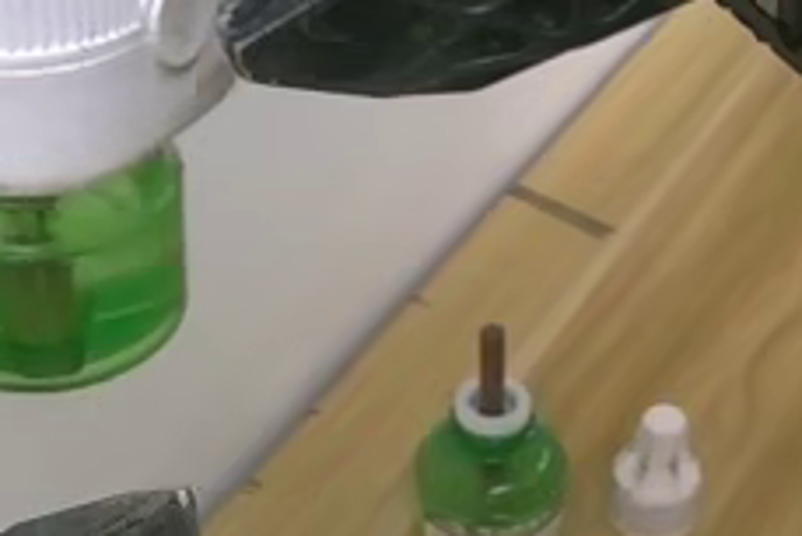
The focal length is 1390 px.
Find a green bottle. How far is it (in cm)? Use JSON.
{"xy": [488, 467], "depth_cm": 37.6}
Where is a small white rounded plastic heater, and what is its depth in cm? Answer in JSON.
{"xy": [653, 478], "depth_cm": 39.3}
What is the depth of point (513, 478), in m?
0.377
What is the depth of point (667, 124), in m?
0.560
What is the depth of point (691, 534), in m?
0.416
